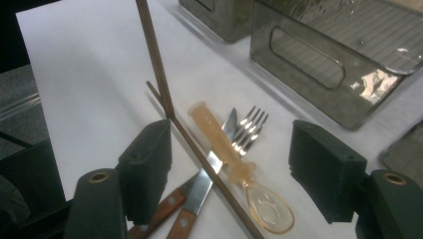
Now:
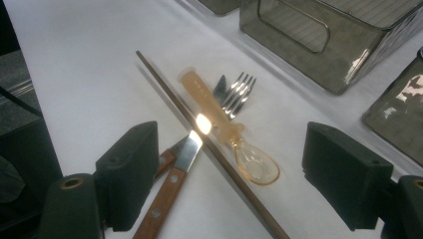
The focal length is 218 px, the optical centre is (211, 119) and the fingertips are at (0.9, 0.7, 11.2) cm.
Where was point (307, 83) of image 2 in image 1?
[320, 116]
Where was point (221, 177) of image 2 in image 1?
[232, 221]
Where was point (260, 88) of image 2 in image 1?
[271, 121]
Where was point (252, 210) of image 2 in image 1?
out of view
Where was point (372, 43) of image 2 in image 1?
[391, 85]
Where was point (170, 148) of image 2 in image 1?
[179, 188]
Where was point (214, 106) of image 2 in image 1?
[225, 143]
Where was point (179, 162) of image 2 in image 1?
[188, 203]
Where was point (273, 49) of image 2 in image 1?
[285, 80]
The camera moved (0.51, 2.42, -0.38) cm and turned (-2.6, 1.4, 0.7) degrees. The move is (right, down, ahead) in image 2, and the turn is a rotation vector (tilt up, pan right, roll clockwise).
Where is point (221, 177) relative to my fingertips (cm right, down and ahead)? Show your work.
In image 1: (232, 221)
Lens distortion: small
Without the rotation = (232, 221) rotated by (2.6, -1.4, -0.7) degrees = (227, 209)
Disparity in y = 209 - 177 = 32 px
Pixels from centre = 209 - 119 = 90 px
Depth = (focal length * move down - pixels from centre * move ahead) / disparity = (218 * 2.42 - 90 * (-0.38)) / 32 = (527.56 - (-34.2)) / 32 = 561.76 / 32 = 17.6 cm
Right of the camera = (x - centre x) * depth / focal length = (221 - 211) * 17.6 / 218 = 0.8 cm
Down from the camera = (y - centre y) * depth / focal length = (177 - 119) * 17.6 / 218 = 4.7 cm
Offset = (right, down, depth) - fingertips = (0.8, 4.7, 17.6) - (0.9, 0.7, 11.2) = (-0.1, 4.0, 6.4) cm
Between the fingers? no
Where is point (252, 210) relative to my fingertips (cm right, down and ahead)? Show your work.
In image 1: out of view, so can't triangulate
Estimated depth: about 16.3 cm
Right of the camera = (x - centre x) * depth / focal length = (252 - 211) * 16.3 / 218 = 3.1 cm
Down from the camera = (y - centre y) * depth / focal length = (210 - 119) * 16.3 / 218 = 6.8 cm
Offset = (right, down, depth) - fingertips = (3.1, 6.8, 16.3) - (0.9, 0.7, 11.2) = (2.2, 6.1, 5.1) cm
Between the fingers? no
